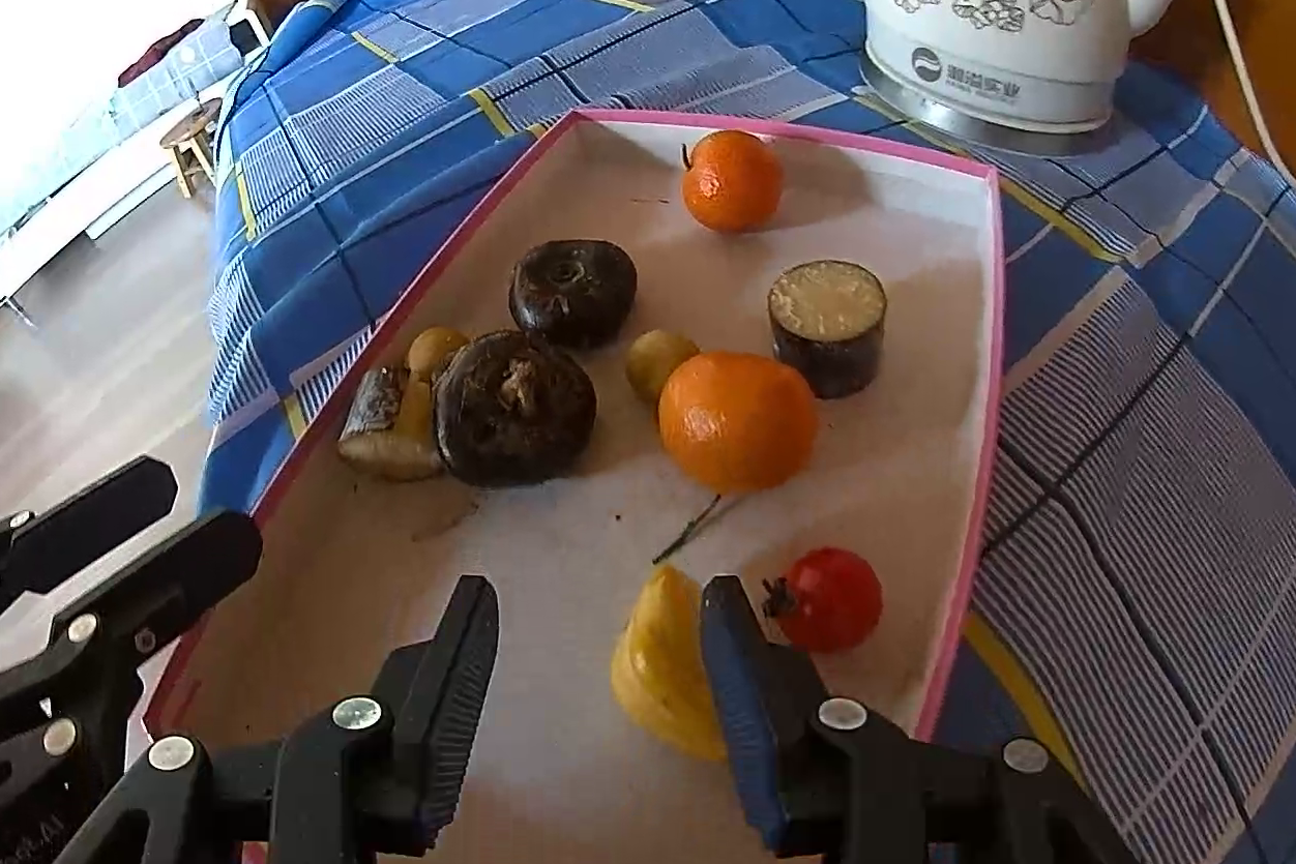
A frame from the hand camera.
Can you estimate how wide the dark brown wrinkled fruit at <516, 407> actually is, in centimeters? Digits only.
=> 4.6
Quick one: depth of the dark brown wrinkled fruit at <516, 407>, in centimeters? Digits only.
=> 17.3
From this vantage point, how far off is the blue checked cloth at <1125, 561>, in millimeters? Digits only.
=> 136
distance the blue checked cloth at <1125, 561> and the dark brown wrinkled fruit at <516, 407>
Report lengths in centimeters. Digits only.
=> 18.7
